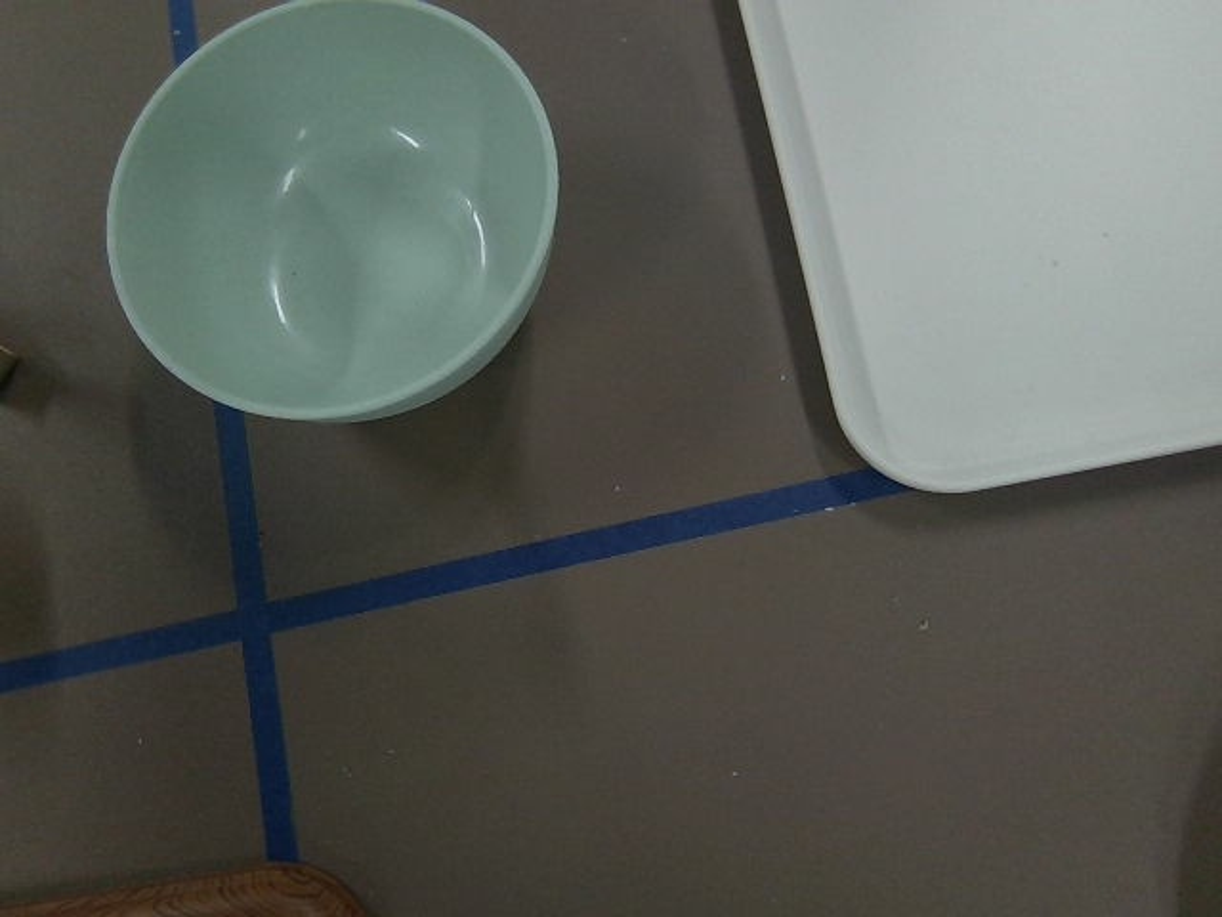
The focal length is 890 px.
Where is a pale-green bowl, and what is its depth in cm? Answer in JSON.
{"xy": [335, 201], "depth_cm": 30.6}
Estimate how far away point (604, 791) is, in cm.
27.2
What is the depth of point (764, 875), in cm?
26.3
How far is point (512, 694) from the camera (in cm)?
28.0
